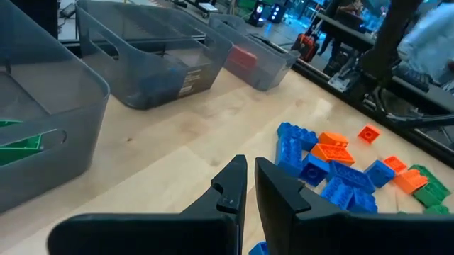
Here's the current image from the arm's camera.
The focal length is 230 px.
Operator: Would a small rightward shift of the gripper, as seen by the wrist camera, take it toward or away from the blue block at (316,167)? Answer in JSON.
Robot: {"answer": "toward"}
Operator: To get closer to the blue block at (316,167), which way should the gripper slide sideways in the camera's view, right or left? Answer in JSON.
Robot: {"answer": "right"}
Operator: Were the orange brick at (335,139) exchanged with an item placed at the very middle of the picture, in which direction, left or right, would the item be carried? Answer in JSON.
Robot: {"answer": "right"}
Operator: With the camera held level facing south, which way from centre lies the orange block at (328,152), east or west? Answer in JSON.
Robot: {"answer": "west"}
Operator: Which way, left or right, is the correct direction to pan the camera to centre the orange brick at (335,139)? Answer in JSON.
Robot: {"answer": "right"}
